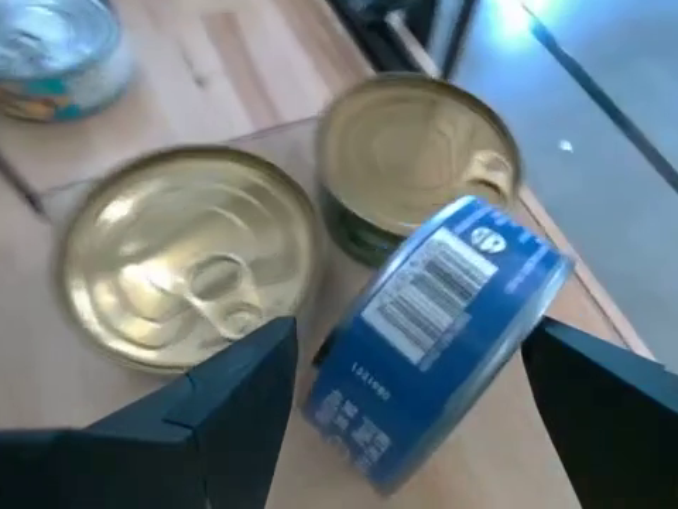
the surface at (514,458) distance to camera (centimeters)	16.3
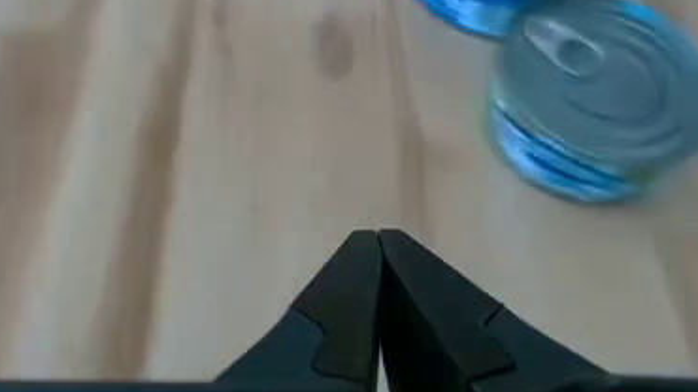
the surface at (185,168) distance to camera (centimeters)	23.5
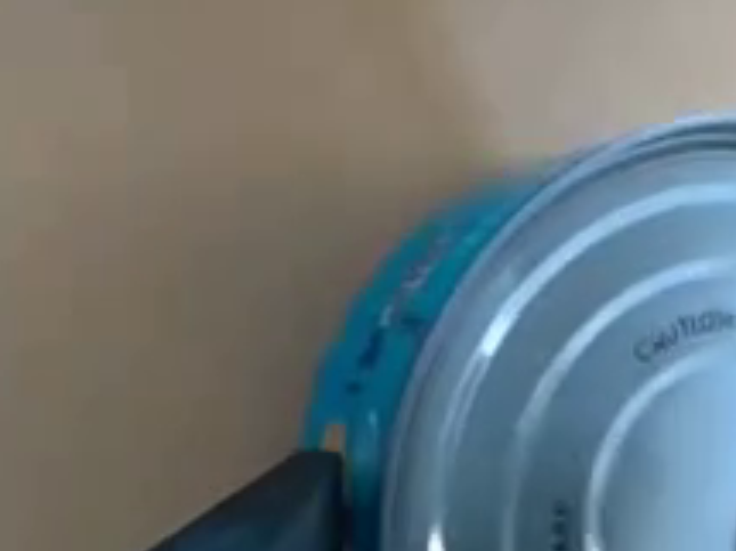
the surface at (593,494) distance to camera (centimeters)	10.4
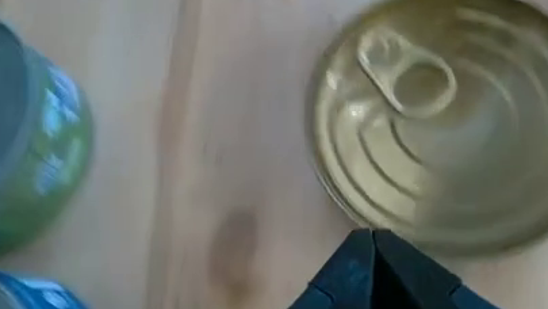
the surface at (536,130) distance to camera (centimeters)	14.4
